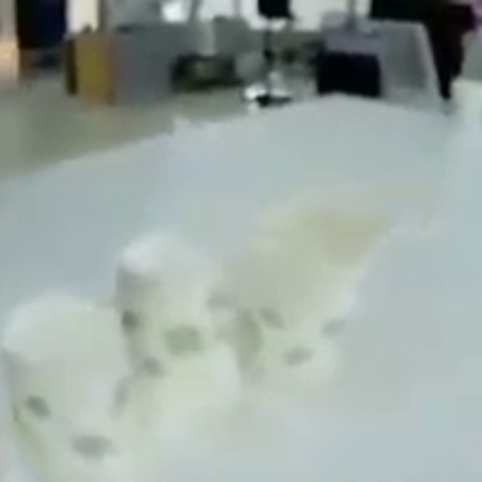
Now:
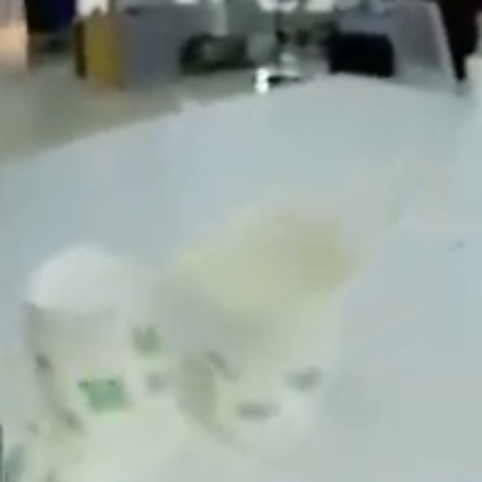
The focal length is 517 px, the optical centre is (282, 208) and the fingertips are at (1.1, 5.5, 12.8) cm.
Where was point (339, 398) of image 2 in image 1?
[343, 392]
